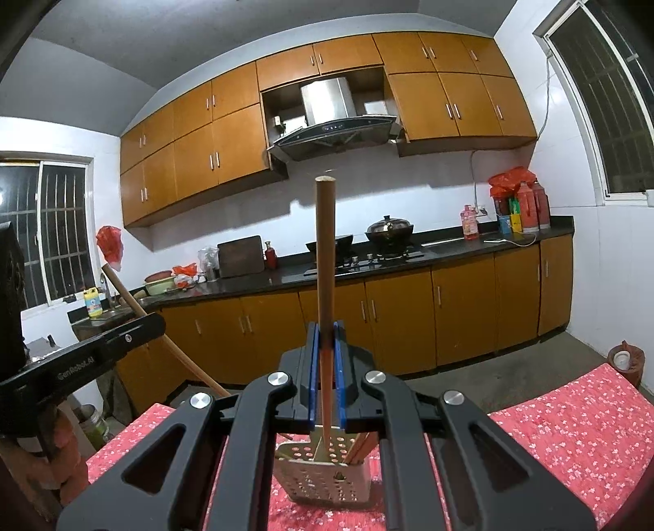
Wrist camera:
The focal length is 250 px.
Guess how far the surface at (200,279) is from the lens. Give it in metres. 2.057 m.
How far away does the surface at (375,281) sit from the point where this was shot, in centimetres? 137.0 cm.
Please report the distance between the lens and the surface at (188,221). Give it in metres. 2.126 m.
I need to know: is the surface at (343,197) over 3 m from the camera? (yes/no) No.
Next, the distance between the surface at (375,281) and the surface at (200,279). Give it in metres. 1.562 m.
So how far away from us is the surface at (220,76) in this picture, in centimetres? 148.4 cm.
